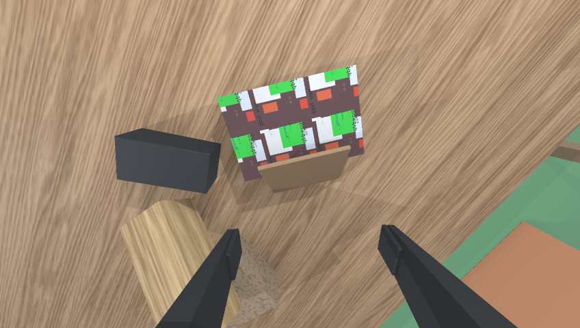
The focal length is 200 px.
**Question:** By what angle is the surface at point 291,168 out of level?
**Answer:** 46 deg

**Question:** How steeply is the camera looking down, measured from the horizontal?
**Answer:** 70 deg

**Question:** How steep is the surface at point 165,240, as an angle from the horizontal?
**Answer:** 31 deg

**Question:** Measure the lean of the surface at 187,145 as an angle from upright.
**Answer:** 0 deg

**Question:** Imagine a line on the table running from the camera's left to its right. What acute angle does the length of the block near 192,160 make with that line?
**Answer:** 13 deg

